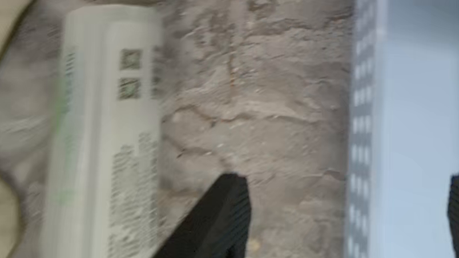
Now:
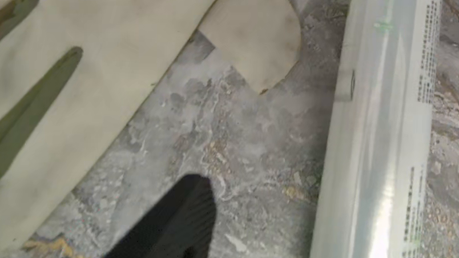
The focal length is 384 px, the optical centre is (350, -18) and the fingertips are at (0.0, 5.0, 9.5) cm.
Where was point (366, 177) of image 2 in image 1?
out of view
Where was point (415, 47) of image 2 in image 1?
[100, 206]
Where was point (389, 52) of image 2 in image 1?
[69, 224]
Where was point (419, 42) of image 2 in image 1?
[105, 199]
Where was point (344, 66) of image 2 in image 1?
[40, 246]
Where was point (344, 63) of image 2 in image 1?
[40, 242]
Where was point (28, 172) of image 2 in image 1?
out of view
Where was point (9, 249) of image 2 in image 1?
out of view
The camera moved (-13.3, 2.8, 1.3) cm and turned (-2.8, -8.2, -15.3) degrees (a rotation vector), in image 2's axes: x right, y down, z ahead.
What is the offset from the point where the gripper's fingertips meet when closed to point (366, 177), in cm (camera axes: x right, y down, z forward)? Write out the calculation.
Same point in image 1: out of view, so can't triangulate
Estimated depth ≈ 16.0 cm
Right of the camera ≈ 0.7 cm
Down from the camera ≈ 7.6 cm
Offset = (right, down, depth) - fingertips = (0.7, 7.6, 16.0) - (0.0, 5.0, 9.5) = (0.7, 2.6, 6.5) cm
Between the fingers? no
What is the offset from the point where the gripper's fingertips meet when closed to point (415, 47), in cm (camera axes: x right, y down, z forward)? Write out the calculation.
Same point in image 1: (100, 206)
Lens distortion: small
With the camera's turn undone = (100, 206) rotated by (2.8, 8.2, 15.3) degrees = (135, 106)
Parallax in x = 135 - 415 = -280 px
Pixels from centre = 135 - 350 = -215 px
Depth = (focal length · move right - pixels from centre · move ahead) / parallax = (384 · (-13.3) - (-215) · 1.3) / (-280) = (-5107.2 - (-279.5)) / (-280) = -4827.7 / (-280) = 17.2 cm
Right of the camera ≈ 2.9 cm
Down from the camera ≈ 2.7 cm
Offset = (right, down, depth) - fingertips = (2.9, 2.7, 17.2) - (0.0, 5.0, 9.5) = (2.9, -2.3, 7.7) cm
Between the fingers? no
